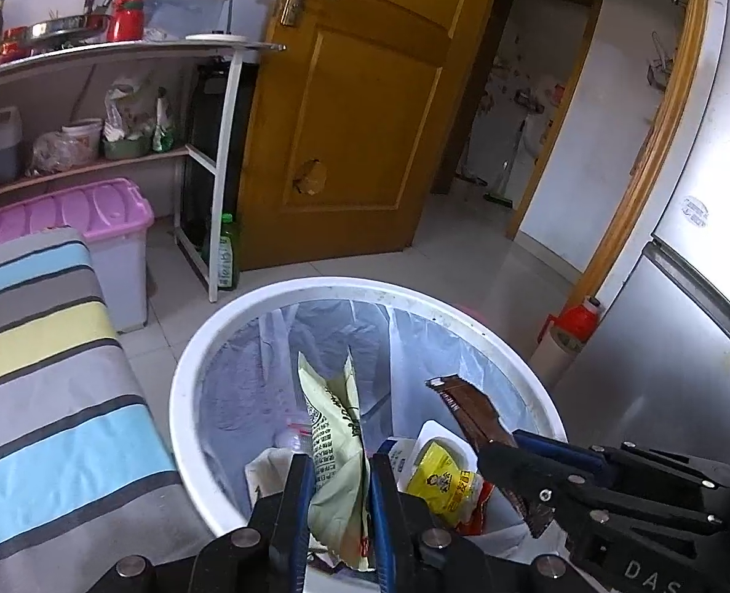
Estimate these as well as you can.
Q: Do you think the surface at column 318, row 152 or the surface at column 465, row 203 is closer to the camera?
(a) the surface at column 318, row 152 (b) the surface at column 465, row 203
A: a
Q: For this image, determine the depth of the surface at column 502, row 314.
(a) 152 cm (b) 85 cm
A: a
Q: Need depth of the surface at column 586, row 246 from the camera.
(a) 864 cm (b) 210 cm (c) 426 cm (d) 1752 cm
A: b
Q: What's the range from the camera to the surface at column 447, row 358?
(a) 30 cm (b) 43 cm
A: a
Q: What's the depth to the surface at column 265, row 165?
(a) 106 cm (b) 56 cm
A: a
